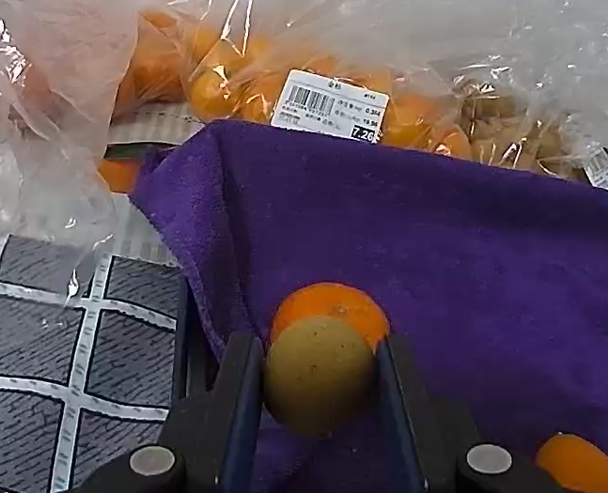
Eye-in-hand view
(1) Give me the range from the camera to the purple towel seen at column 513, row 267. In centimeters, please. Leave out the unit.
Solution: 27.7
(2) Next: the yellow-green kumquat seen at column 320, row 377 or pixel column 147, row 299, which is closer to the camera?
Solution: yellow-green kumquat seen at column 320, row 377
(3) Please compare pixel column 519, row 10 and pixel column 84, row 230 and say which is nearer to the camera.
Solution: pixel column 84, row 230
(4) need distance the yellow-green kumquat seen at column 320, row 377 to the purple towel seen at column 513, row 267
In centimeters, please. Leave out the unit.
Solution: 19.5
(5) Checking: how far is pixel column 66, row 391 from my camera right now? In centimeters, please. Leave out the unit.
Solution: 17.1
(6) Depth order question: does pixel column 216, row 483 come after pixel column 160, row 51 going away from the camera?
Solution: no
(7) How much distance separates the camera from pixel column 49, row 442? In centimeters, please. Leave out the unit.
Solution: 15.8
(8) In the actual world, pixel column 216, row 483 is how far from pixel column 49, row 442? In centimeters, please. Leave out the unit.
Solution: 10.8
